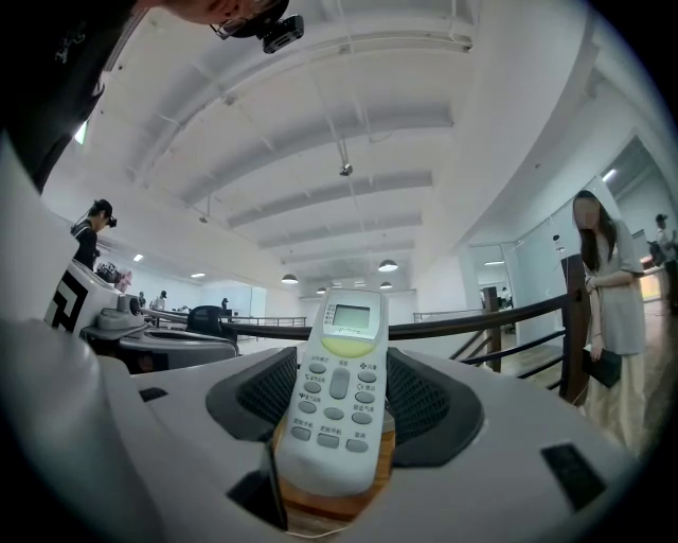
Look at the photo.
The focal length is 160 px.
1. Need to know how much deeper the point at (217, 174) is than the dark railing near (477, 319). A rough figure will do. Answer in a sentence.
Relative to the dark railing near (477, 319), the point at (217, 174) is further back by 6 feet.
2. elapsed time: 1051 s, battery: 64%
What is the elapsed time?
1051 s
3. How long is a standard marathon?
About 42.2 kilometres
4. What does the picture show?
It shows a remote control between dark gripper jaws in a bright white room with people around.
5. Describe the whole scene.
A fisheye view shows a large indoor space with a white beamed ceiling and dark railings. A pale remote control with grey buttons is held between dark gripper jaws in the foreground. Several people are around the room, including one with long dark hair standing on the right.
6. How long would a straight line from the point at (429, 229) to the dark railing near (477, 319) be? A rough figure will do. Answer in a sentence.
The 3D distance between the point at (429, 229) and the dark railing near (477, 319) comes to 12 feet.
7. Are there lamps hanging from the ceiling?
Yes, lamps hang from the ceiling.
